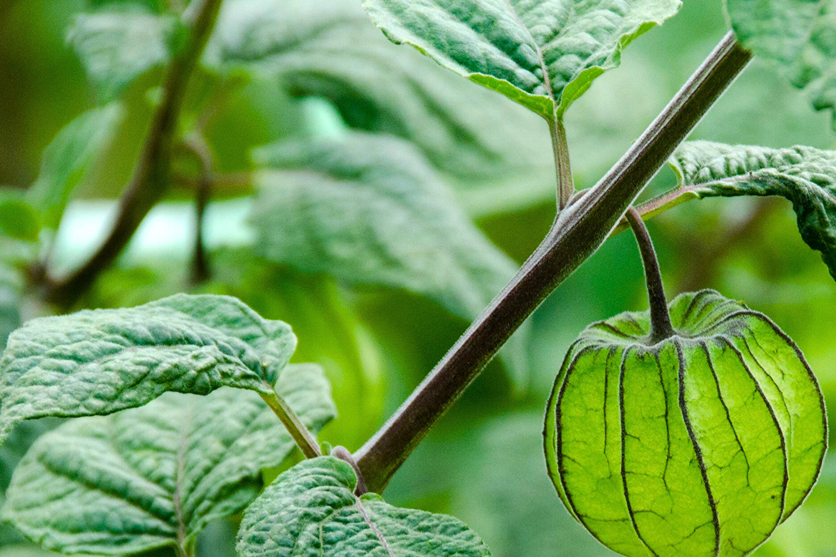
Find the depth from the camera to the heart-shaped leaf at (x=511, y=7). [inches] It's about 8.2 in away.
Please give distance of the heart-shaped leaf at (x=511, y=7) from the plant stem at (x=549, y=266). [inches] Roughly 1.3 in in a straight line.
